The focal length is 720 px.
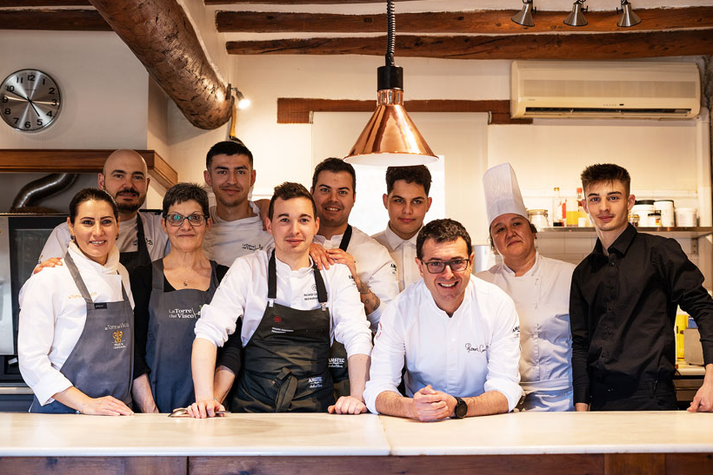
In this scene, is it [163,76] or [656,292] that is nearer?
[656,292]

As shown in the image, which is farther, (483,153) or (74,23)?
(483,153)

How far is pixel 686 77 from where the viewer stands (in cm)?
518

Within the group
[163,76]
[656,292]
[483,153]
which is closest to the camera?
[656,292]

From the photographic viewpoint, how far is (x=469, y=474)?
1.83 m

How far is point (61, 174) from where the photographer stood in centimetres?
469

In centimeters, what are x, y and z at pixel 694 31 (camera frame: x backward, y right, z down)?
(-508, 238, -145)

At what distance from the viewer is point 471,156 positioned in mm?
5310

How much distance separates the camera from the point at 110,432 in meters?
2.00

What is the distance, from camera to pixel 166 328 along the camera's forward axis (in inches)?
110

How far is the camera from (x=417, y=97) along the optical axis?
5402mm

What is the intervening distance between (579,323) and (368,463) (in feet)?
4.51

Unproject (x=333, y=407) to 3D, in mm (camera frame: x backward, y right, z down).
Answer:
(-2444, -78, 580)

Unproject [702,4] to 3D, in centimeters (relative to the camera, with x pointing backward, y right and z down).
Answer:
(-474, 228, -154)

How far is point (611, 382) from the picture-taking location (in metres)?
2.73

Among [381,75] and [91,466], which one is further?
[381,75]

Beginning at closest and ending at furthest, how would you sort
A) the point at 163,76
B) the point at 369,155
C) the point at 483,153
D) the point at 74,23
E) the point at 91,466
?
the point at 91,466, the point at 369,155, the point at 163,76, the point at 74,23, the point at 483,153

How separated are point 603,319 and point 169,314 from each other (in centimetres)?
169

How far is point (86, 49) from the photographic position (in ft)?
15.0

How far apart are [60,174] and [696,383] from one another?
13.4ft

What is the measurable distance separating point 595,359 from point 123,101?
129 inches

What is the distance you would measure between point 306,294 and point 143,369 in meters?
0.70

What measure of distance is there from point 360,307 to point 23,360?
1.22m
